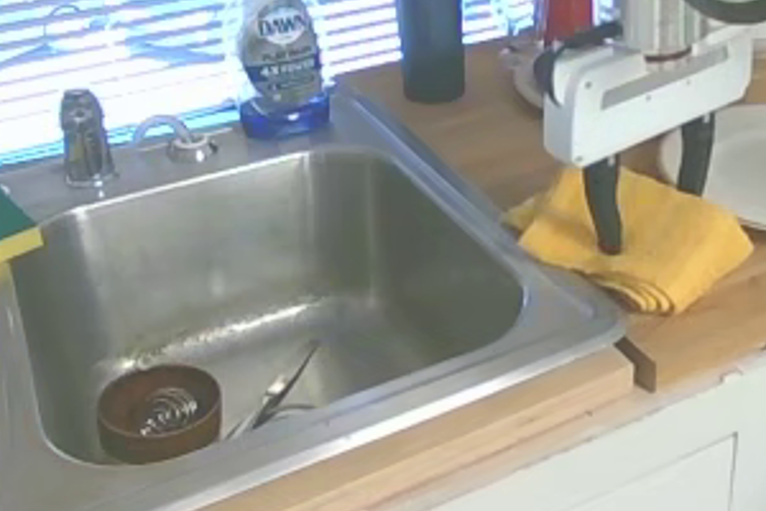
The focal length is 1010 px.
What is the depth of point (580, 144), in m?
0.739
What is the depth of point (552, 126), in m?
0.746
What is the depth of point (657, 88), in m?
0.773
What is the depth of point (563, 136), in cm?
73.9
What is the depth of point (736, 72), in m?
0.827
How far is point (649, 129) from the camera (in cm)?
78.1
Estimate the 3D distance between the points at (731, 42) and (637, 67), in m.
0.105
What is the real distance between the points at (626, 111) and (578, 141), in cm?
5.0
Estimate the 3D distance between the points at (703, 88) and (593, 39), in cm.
12.4
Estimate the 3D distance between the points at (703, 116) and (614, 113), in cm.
11.3
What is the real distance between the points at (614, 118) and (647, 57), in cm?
5.2
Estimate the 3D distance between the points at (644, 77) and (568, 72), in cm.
7.0
